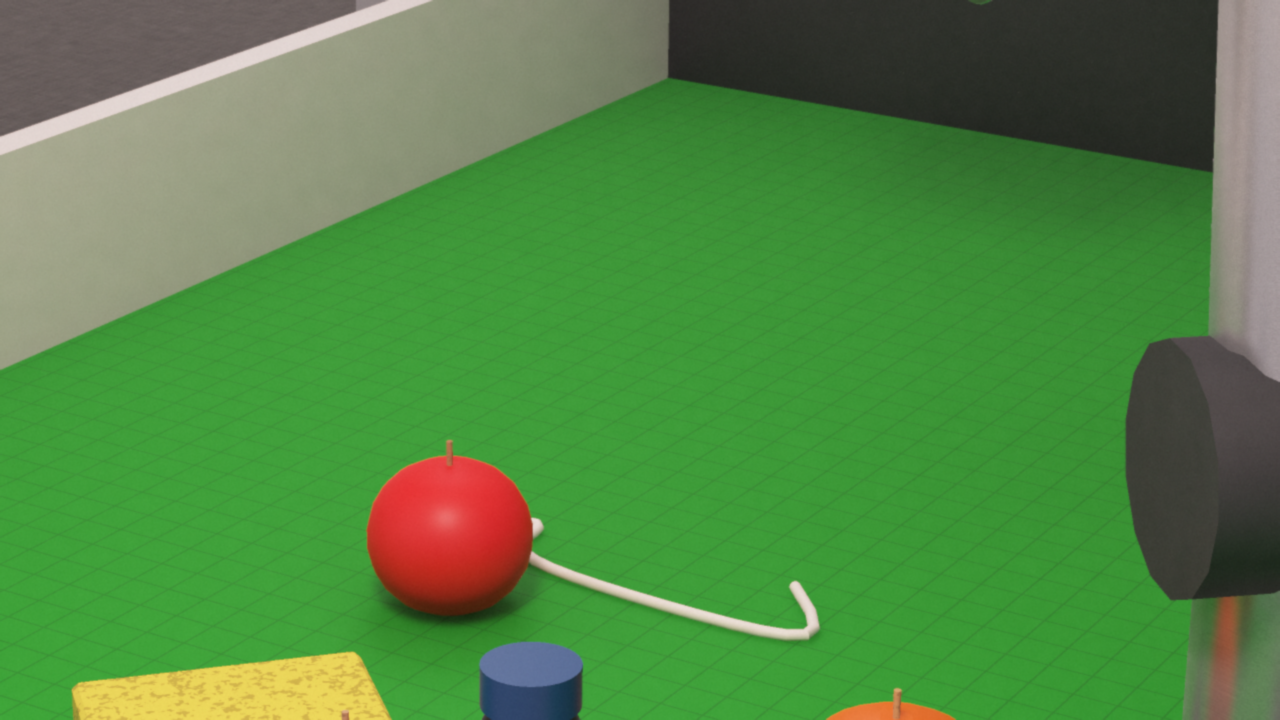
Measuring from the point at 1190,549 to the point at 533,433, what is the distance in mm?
514

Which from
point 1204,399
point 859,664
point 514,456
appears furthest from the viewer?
point 514,456

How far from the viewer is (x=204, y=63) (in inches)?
205.74

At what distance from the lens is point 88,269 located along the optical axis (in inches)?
63.83

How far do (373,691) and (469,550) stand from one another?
0.133 m

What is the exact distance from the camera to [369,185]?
5.978ft

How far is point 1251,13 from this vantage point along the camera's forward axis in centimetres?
101.9

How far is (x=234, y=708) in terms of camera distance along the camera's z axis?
1.151m

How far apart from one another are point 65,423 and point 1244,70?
680 mm

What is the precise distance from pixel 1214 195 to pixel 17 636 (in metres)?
0.525

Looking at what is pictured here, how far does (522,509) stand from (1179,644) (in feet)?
0.883

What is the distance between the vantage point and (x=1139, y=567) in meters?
1.377

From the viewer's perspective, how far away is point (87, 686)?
1.165 m

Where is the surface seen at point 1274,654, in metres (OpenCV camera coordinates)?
(0.207, 0.096, 1.063)

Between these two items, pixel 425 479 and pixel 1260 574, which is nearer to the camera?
pixel 1260 574

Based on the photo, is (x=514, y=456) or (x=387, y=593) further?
(x=514, y=456)

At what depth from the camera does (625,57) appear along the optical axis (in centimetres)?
204.1

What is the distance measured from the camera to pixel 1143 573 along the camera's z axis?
4.500ft

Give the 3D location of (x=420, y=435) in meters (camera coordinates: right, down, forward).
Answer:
(-0.102, 0.035, 1.506)

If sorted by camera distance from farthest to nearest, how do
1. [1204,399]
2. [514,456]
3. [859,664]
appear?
[514,456] → [859,664] → [1204,399]

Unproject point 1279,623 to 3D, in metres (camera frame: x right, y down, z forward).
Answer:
(0.208, 0.086, 1.059)

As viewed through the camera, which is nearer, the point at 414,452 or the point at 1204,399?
the point at 1204,399
